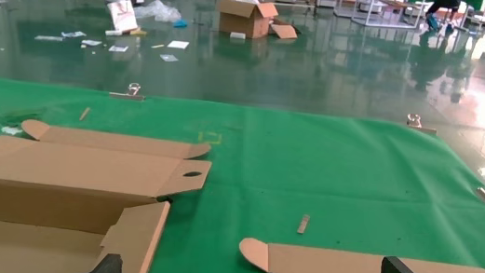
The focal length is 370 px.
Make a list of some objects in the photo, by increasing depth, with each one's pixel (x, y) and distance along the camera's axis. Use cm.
1. metal binder clip: [132, 93], 82.4 cm
2. small cardboard scrap: [122, 13], 389.0 cm
3. small cardboard scrap: [283, 32], 444.1 cm
4. clear plastic bag: [157, 9], 476.7 cm

